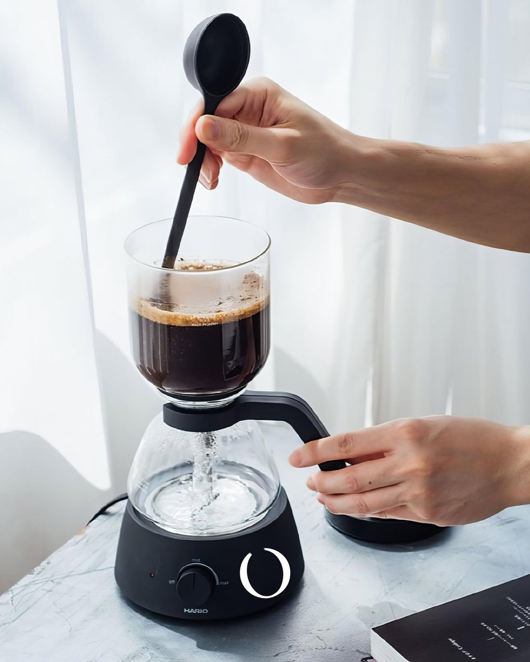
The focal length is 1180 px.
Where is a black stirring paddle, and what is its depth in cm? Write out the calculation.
Pixel: (213, 81)
Edge pixels: (169, 268), (227, 14)
Size in pixels = sqrt((227 - 169)^2 + (268 - 14)^2) = 261 px
Real size: about 20.1 cm
Depth = focal length * real size / size in pixels = 1180 * 20.1 / 261 = 90.9 cm
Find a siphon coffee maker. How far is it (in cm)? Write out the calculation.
Pixel: (214, 432)
Edge pixels: (194, 216), (227, 614)
Size in pixels = sqrt((227 - 194)^2 + (614 - 216)^2) = 399 px
Real size: about 32.7 cm
Depth = focal length * real size / size in pixels = 1180 * 32.7 / 399 = 96.7 cm
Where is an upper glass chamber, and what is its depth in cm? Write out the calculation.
Pixel: (199, 306)
Edge pixels: (197, 399), (203, 216)
Size in pixels = sqrt((203 - 197)^2 + (399 - 216)^2) = 183 px
Real size: about 14.0 cm
Depth = focal length * real size / size in pixels = 1180 * 14.0 / 183 = 90.3 cm
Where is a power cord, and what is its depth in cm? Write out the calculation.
Pixel: (107, 507)
Edge pixels: (86, 522), (125, 493)
Size in pixels = sqrt((125 - 86)^2 + (522 - 493)^2) = 49 px
Real size: about 4.8 cm
Depth = focal length * real size / size in pixels = 1180 * 4.8 / 49 = 115.6 cm
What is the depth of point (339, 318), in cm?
133.3
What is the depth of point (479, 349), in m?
1.346
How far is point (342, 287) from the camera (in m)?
1.321
